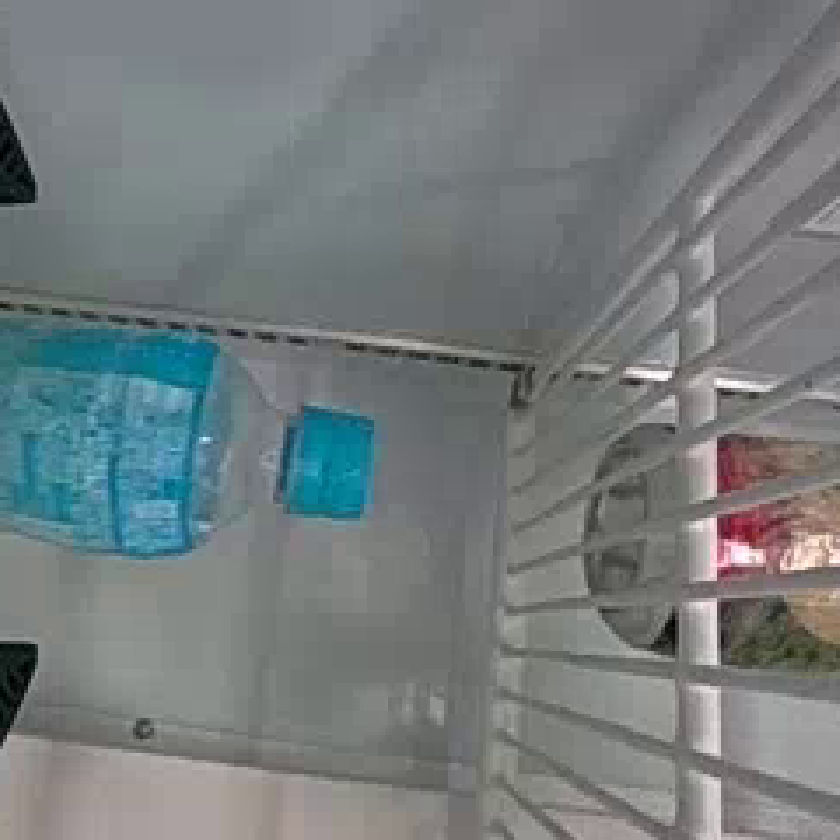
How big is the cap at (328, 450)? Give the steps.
True size ≈ 2.8 cm
Opposite edges: (322, 515), (332, 410)
Size in the image = √((332 - 322)² + (515 - 410)²) = 105 px
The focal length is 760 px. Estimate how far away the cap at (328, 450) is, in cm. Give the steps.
Depth = focal length · true size / size in the image = 760 · 2.8 / 105 = 20.3 cm
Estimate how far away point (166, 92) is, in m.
0.200
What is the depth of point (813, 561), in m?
0.186
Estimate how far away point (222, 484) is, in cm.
20.3
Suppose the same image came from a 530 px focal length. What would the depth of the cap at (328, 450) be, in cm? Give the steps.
Depth = focal length · true size / size in the image = 530 · 2.8 / 105 = 14.1 cm
